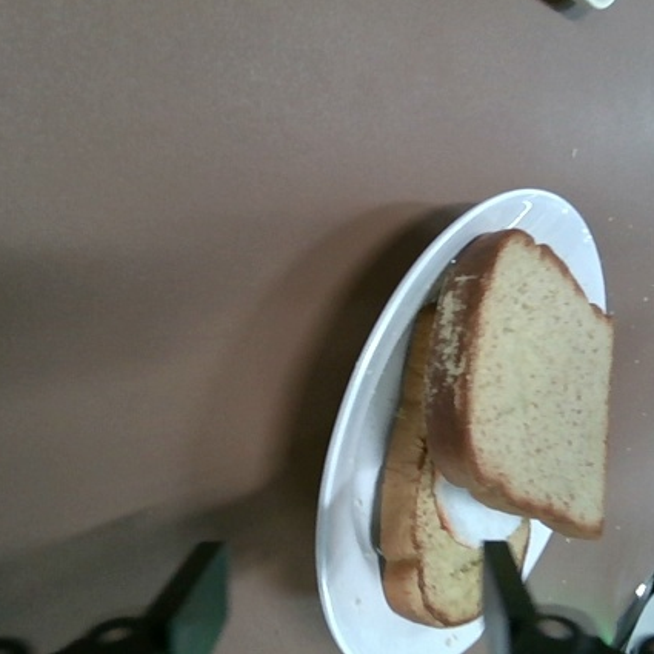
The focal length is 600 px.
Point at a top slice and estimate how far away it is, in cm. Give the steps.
Location: (520, 348)
Edge pixels: (512, 511), (526, 234)
Apparent size = √((526 − 512)² + (511 − 234)²) = 277 px
True size ≈ 10.4 cm
Depth = focal length × true size ÷ apparent size = 600 × 10.4 ÷ 277 = 22.5 cm
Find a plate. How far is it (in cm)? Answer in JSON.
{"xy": [391, 648], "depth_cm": 24.9}
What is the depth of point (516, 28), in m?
0.269
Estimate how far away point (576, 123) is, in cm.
33.6
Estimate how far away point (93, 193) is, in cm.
14.5
